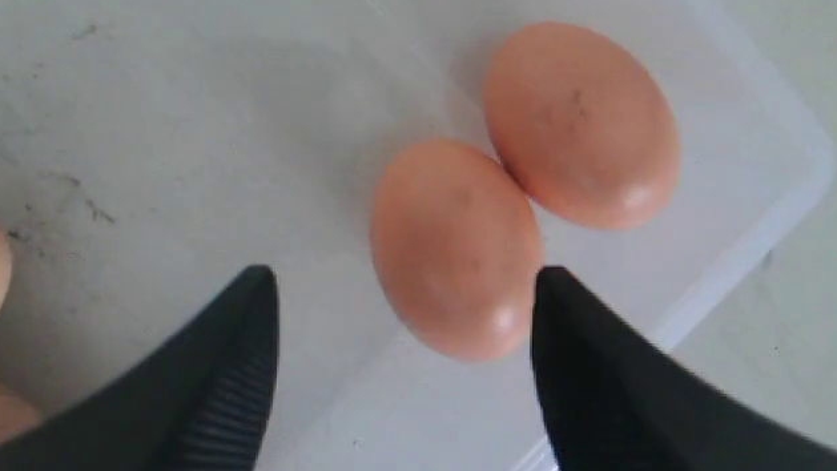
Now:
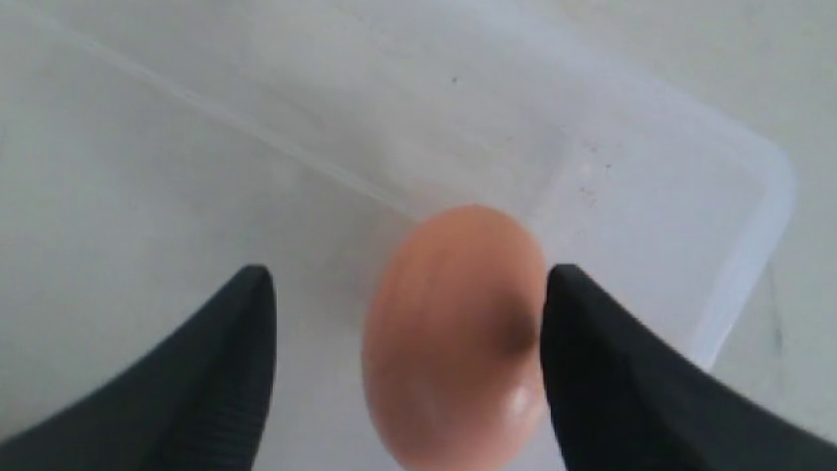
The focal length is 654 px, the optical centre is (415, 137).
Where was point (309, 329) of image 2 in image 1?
[395, 146]
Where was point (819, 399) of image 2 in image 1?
[782, 318]
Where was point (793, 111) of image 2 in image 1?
[828, 75]
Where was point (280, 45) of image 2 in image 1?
out of view
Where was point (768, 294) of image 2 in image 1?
[767, 220]
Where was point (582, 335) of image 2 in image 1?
on the gripper
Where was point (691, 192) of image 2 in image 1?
[732, 119]
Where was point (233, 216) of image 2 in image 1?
[356, 31]
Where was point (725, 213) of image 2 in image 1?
[754, 144]
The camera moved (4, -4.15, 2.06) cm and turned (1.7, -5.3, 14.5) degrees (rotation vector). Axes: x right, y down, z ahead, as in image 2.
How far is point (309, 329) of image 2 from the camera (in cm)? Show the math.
Same point in image 1: (395, 146)
Lens distortion: small
Without the rotation = (395, 146) rotated by (-1.7, 5.3, -14.5) degrees = (460, 162)
Disparity in y = 162 - 329 = -167 px
Pixels from centre = 162 - 137 = 25 px
Depth = (focal length * move down - pixels from centre * move ahead) / disparity = (654 * (-4.15) - 25 * 2.06) / (-167) = (-2714.1 - 51.5) / (-167) = -2765.6 / (-167) = 16.6 cm
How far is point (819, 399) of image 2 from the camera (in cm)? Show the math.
Same point in image 1: (782, 318)
Lens distortion: small
Without the rotation = (782, 318) rotated by (-1.7, 5.3, -14.5) degrees = (908, 238)
Disparity in y = 238 - 399 = -161 px
Pixels from centre = 238 - 137 = 101 px
Depth = (focal length * move down - pixels from centre * move ahead) / disparity = (654 * (-4.15) - 101 * 2.06) / (-161) = (-2714.1 - 208.06) / (-161) = -2922.16 / (-161) = 18.2 cm
